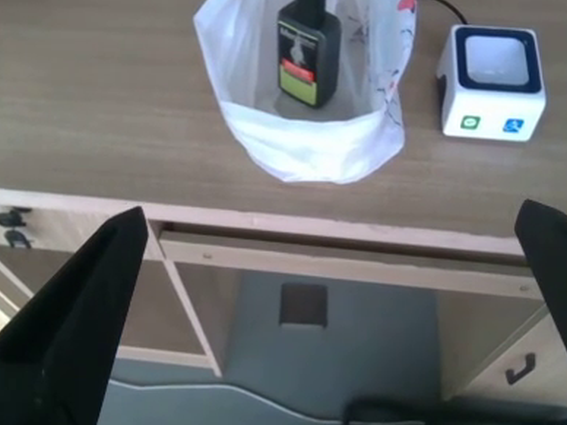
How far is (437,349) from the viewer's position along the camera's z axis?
3.622 feet

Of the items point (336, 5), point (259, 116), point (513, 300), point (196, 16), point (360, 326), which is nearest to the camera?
point (259, 116)

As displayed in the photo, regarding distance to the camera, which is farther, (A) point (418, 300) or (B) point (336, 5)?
(A) point (418, 300)

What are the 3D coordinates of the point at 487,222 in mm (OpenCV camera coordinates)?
(197, 10, 458)

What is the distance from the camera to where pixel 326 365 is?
1083mm

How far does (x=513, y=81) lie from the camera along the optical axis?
49.4 centimetres

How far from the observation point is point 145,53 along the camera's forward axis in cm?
60.3

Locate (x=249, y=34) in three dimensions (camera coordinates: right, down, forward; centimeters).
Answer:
(-3.7, -19.4, 53.3)

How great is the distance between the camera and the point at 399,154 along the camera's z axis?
1.674 feet

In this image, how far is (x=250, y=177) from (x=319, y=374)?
722mm

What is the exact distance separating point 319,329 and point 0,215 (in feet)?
2.583

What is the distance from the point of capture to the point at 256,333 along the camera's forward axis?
1129mm

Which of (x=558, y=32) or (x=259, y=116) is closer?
(x=259, y=116)

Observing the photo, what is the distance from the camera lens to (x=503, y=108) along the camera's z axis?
0.490 m

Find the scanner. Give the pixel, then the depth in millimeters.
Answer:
(493, 82), 493 millimeters

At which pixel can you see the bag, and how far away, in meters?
(300, 143), 0.423 meters

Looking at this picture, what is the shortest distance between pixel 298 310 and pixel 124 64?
732mm

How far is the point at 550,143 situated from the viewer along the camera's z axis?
0.521 metres

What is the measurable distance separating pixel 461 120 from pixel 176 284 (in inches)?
17.07

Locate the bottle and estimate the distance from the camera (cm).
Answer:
(303, 50), 49.2 cm
